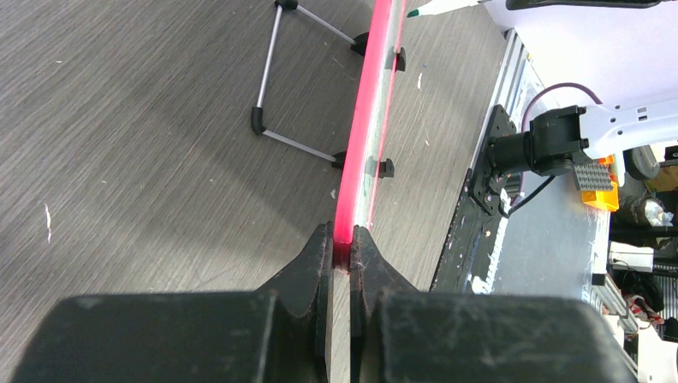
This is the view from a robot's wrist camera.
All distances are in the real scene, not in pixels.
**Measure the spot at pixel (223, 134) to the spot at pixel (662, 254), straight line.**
about 4042 millimeters

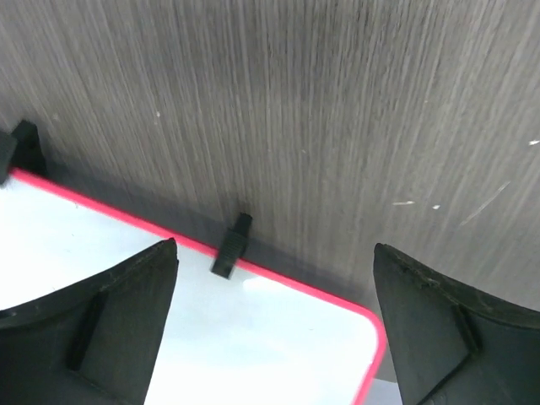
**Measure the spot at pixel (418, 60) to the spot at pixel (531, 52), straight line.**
about 41 millimeters

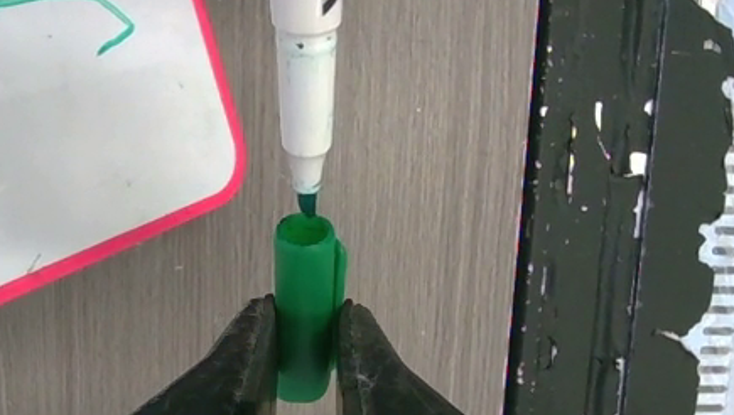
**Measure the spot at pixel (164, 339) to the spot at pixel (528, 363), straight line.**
about 194 millimeters

